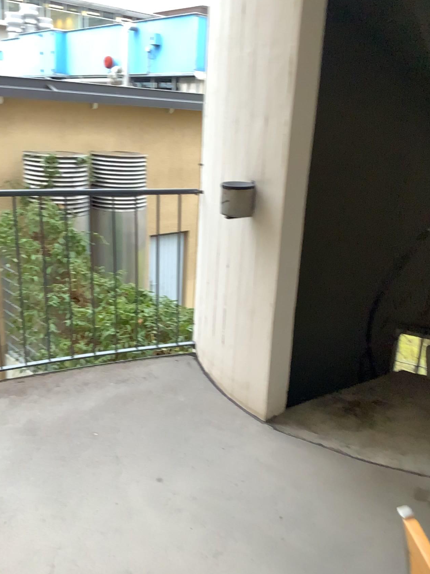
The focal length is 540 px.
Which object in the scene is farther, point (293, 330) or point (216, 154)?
point (293, 330)

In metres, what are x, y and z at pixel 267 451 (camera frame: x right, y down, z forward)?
(0.24, 0.75, 2.49)

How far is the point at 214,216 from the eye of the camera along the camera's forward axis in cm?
289

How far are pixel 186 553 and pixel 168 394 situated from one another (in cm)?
108

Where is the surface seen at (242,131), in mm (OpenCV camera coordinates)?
(127, -722, 2510)

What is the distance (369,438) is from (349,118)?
2885 mm

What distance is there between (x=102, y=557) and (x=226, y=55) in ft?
7.17

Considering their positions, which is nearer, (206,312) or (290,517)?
(290,517)

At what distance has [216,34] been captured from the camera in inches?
106

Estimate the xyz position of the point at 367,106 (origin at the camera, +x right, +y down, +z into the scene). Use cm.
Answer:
(127, -151, 449)

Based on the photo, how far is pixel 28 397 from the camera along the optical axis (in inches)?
110

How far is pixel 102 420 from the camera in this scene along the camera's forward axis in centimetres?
263

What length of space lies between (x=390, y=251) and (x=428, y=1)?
2.10m

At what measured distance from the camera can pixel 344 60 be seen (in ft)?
14.2

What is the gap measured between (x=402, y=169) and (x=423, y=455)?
9.34ft

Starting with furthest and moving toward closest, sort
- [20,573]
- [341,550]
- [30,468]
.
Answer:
1. [30,468]
2. [341,550]
3. [20,573]

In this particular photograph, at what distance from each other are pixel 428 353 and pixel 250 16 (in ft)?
7.05

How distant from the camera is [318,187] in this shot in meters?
4.69

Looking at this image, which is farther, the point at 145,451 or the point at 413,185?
the point at 413,185

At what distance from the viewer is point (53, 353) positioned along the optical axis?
3083mm

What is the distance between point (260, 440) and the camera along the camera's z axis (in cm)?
256

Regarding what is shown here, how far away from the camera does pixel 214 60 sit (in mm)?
2745

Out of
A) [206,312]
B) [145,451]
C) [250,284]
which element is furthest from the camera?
[206,312]
